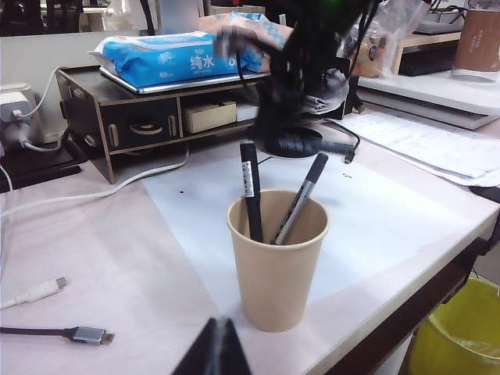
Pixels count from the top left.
Does the end effector need a leftward or rightward shift to align with the marker at pixel x=316, y=168?
1: right 2: left
Answer: 1
How far ahead along the tool axis is the marker at pixel x=316, y=168 from the TCP?
1: 17.9 centimetres 2: 8.9 centimetres
Answer: 1
